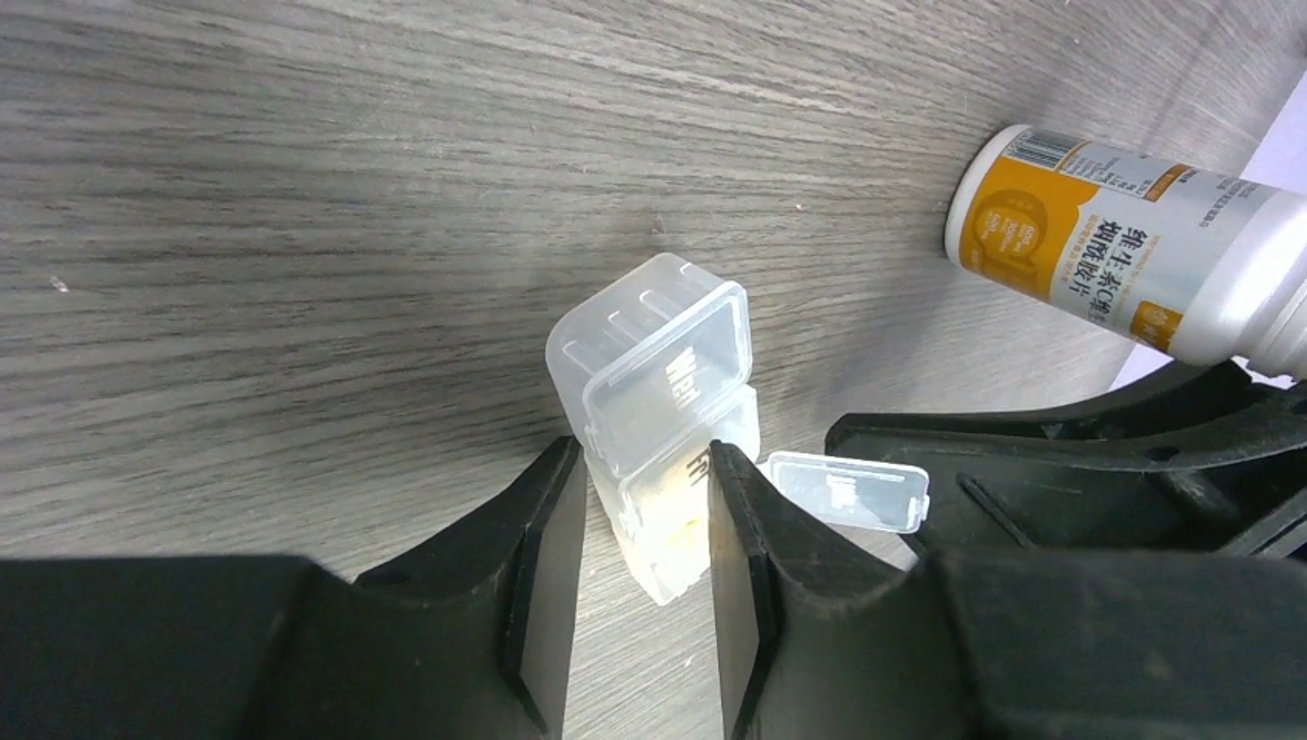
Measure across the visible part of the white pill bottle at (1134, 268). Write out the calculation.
Physical size ~ 4.8 cm
Endpoints: (1118, 331), (1163, 160)
Size in pixels = sqrt((1163 - 1118)**2 + (331 - 160)**2) = 177 px
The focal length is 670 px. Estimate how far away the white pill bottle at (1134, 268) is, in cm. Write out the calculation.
Distance from the camera = focal length * physical size / size in pixels = 670 * 4.8 / 177 = 18.2 cm
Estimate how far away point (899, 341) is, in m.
0.242
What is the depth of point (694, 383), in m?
0.132
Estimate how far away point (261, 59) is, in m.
0.081
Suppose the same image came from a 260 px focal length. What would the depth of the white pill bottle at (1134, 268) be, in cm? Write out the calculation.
Distance from the camera = focal length * physical size / size in pixels = 260 * 4.8 / 177 = 7.1 cm
